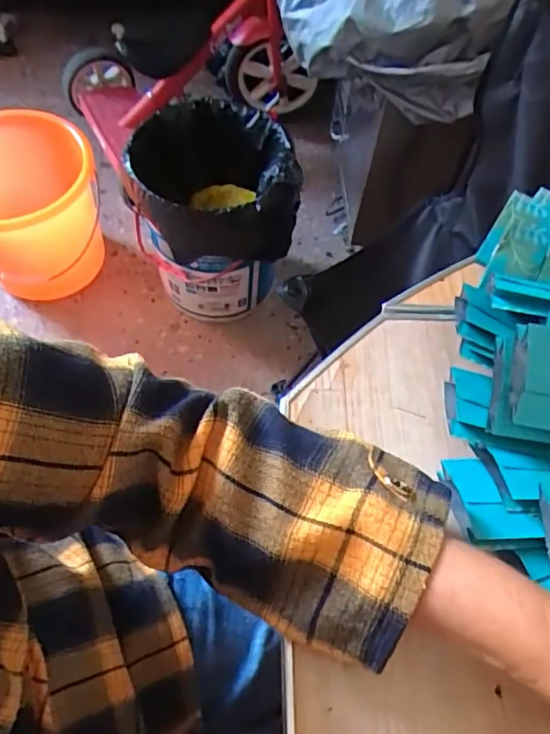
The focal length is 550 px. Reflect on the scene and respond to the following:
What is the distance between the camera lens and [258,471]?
26.0 centimetres

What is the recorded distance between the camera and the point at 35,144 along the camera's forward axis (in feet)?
3.83

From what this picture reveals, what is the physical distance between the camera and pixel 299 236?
1.40 m

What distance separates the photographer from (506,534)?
11.25 inches

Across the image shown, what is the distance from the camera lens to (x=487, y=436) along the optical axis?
31.2 cm

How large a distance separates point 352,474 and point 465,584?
67mm

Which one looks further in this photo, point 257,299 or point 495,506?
point 257,299

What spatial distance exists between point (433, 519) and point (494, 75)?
2.551 ft

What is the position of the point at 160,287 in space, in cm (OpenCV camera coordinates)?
(-27.3, -18.9, 129.7)

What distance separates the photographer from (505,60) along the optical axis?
773 millimetres

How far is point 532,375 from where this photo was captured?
0.944 ft

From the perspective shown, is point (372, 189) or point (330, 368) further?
point (372, 189)

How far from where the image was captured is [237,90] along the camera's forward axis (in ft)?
5.21

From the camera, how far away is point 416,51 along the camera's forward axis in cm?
82.3

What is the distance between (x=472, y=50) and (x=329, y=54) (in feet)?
0.72

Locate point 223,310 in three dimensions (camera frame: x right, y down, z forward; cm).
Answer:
(-11.7, -12.8, 123.7)

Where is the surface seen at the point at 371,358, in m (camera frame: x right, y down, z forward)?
(0.065, -0.005, 0.368)

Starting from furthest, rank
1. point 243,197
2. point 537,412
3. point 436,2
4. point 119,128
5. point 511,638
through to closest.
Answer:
1. point 119,128
2. point 243,197
3. point 436,2
4. point 537,412
5. point 511,638

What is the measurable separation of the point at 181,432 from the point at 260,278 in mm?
903

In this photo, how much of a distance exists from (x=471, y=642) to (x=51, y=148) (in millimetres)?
1227

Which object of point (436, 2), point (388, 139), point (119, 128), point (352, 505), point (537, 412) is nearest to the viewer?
point (352, 505)

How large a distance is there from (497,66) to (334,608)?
821 millimetres

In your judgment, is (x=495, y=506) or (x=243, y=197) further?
(x=243, y=197)
